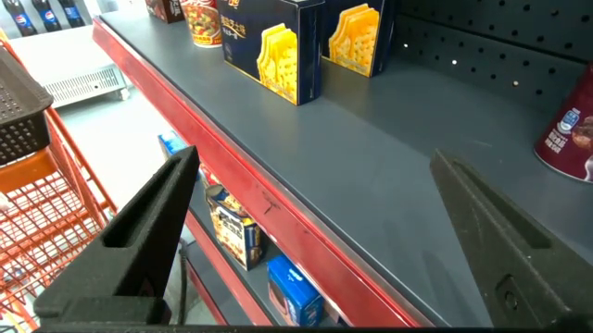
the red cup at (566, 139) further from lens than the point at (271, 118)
No
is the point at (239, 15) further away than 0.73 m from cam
No
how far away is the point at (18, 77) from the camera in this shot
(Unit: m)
0.497
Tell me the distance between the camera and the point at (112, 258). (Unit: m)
0.072
